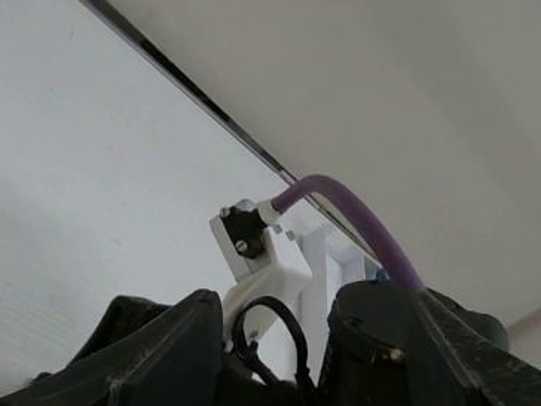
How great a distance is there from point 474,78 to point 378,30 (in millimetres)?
141

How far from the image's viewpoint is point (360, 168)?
2.676 feet

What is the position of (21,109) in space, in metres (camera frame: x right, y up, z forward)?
(-0.191, 0.072, 0.476)

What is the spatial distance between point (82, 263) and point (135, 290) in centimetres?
4.6

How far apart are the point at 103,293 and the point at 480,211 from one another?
2.035 feet

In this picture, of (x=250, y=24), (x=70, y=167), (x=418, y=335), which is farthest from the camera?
(x=250, y=24)

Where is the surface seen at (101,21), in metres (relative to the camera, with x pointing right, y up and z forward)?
(-0.175, 0.190, 0.644)

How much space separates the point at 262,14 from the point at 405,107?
0.710 ft

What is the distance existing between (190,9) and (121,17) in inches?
3.15

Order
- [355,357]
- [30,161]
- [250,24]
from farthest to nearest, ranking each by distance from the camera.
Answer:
[250,24], [30,161], [355,357]

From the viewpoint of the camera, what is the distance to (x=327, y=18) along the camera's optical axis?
0.678 metres

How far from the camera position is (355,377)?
7.66 inches

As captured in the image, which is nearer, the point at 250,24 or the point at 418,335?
the point at 418,335

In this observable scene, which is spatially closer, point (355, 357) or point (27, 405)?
point (27, 405)

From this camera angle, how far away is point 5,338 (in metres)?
0.352

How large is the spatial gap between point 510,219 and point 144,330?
33.59 inches

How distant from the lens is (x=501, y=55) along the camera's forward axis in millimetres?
696

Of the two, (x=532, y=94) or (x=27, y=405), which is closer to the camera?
(x=27, y=405)

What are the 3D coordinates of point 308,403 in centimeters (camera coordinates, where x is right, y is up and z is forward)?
(1.5, -7.7, 21.8)

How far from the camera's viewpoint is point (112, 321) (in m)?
0.241

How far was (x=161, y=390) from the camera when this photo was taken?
9.8 centimetres

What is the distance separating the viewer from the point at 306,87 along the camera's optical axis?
2.417 ft

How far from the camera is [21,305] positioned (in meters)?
0.374
